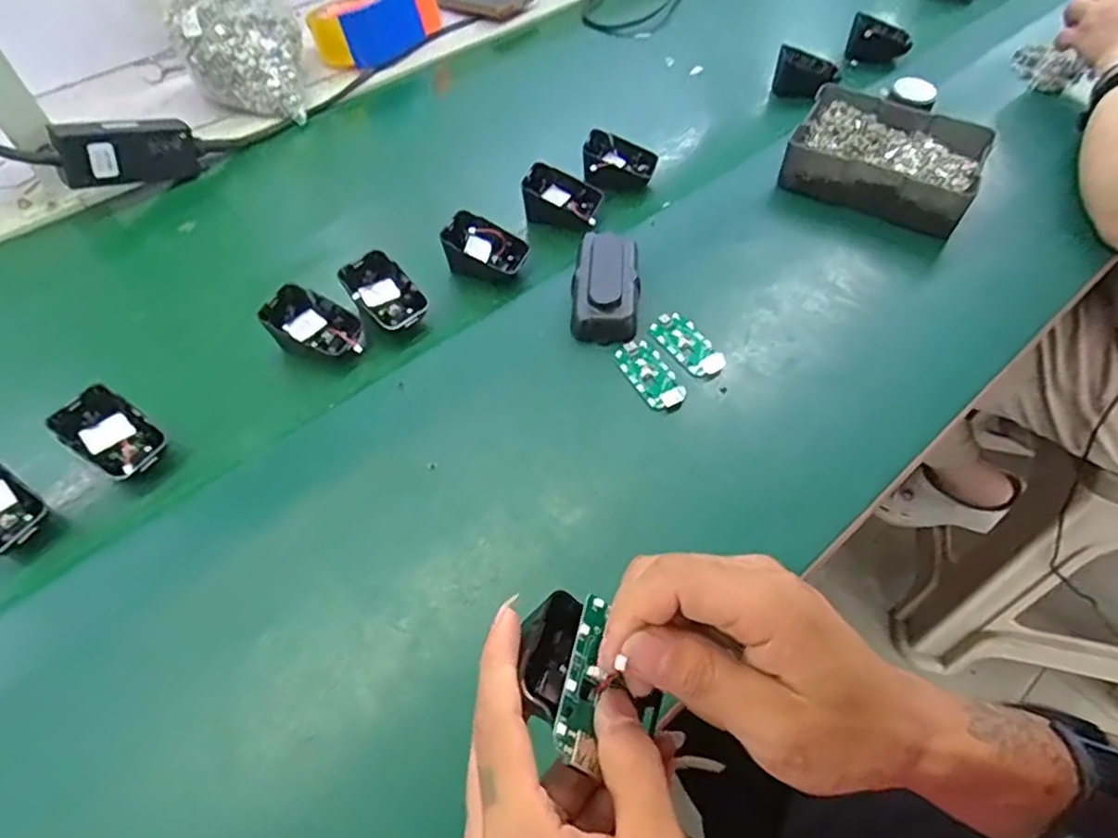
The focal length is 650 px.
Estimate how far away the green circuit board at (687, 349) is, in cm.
49.3
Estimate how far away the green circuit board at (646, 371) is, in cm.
47.7
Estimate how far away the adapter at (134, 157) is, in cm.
61.9
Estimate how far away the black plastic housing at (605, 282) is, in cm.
51.5
